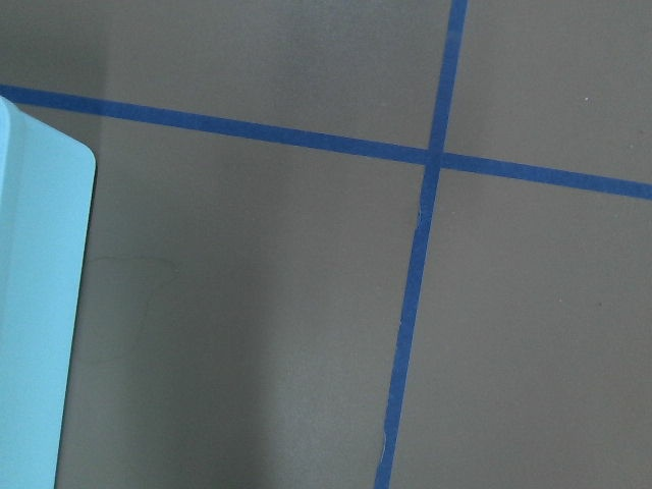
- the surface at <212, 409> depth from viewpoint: 12.5 in.
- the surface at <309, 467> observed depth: 12.8 in.
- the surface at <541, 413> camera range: 13.0 in.
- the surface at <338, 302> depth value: 12.5 in.
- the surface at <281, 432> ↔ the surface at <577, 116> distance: 11.6 in.
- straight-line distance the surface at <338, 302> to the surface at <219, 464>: 5.4 in.
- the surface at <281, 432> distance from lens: 12.7 in.
